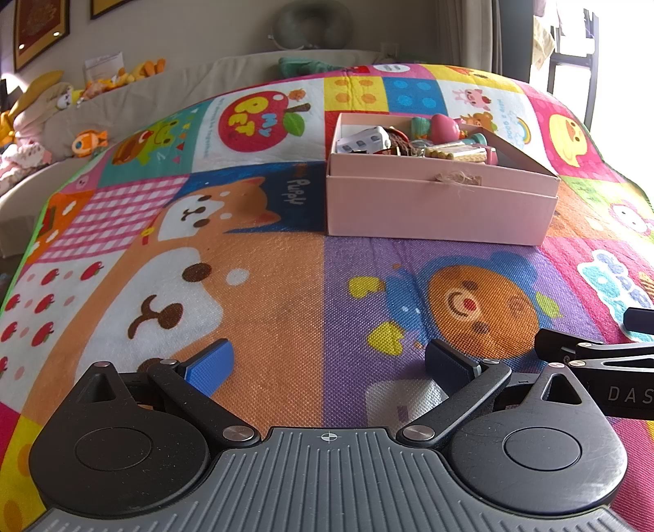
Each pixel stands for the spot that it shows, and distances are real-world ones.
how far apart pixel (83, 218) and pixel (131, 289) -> 28.7 cm
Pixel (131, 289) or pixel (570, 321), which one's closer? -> pixel (570, 321)
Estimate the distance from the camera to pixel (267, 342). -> 16.1 cm
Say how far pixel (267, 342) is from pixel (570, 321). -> 20.4 cm
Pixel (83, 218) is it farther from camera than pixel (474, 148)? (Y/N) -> Y
